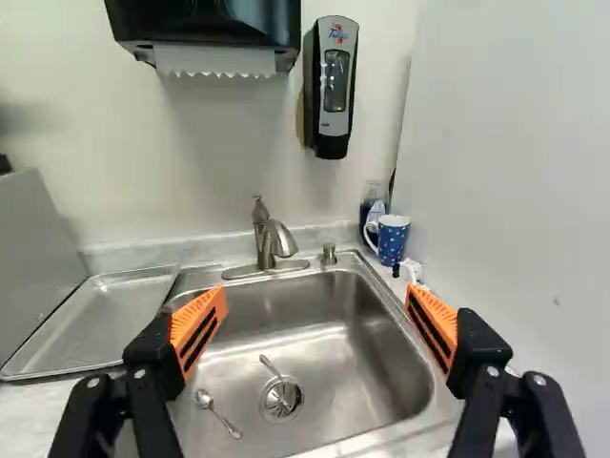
With the gripper fingers opening to 72 mm, is the blue dotted cup narrow enough to fit between them?
no
I need the tray at pixel x=86, y=336 at the blue dotted cup. Do I move it left or right in the picture?
right
To get to the blue dotted cup, what vertical direction in the photo does the tray at pixel x=86, y=336 need to move in?
up
